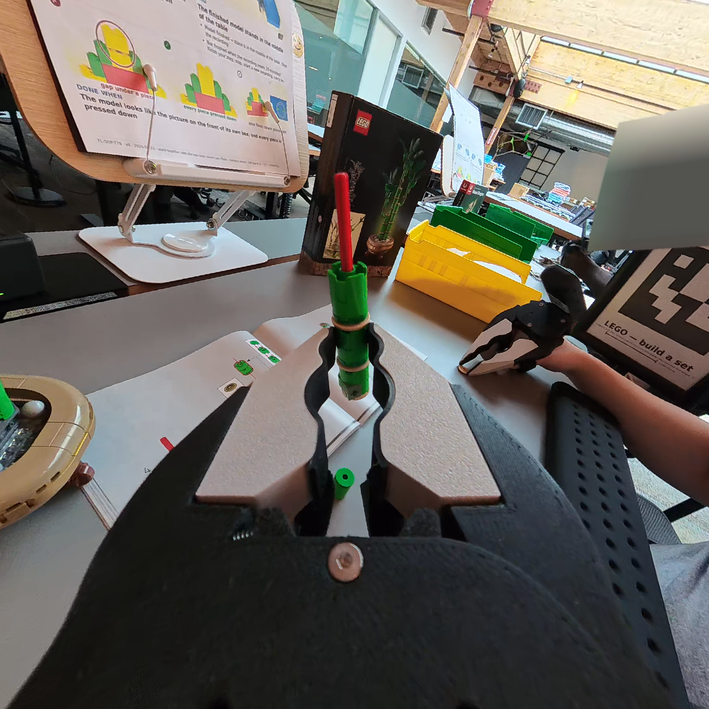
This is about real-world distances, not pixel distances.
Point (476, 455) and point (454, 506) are 1.5 cm apart.
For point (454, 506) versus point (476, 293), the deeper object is point (476, 293).
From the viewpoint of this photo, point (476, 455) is 7.2 cm away.
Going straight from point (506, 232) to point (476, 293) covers 50.2 cm.
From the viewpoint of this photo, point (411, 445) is 7.5 cm away.
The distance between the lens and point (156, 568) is 5.3 cm.
